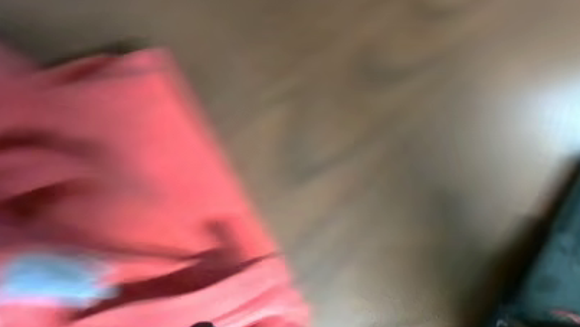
Which object, pixel (271, 319) or pixel (435, 172), has more distance to the camera? Pixel (435, 172)
depth of pixel (288, 306)
Give it in centimetres. Round it. Spell it out. Twenty-eight centimetres
What's the z-distance of pixel (279, 127) from the camera? Give it in centimetres. Round it. Spell it out. Thirty centimetres
distance from pixel (279, 127) to pixel (102, 296)? Give it in centimetres. Round it. Spell it out. Fourteen centimetres
Let me know the depth of pixel (318, 213). Give it in centimetres. Round it. Spell it out. Thirty centimetres
Need the closer of pixel (102, 296) and pixel (373, 260) to the camera. Pixel (102, 296)
I'm wondering how far pixel (318, 213) is from pixel (435, 172). Give it in centimetres. Round it. Spell it out. Ten centimetres
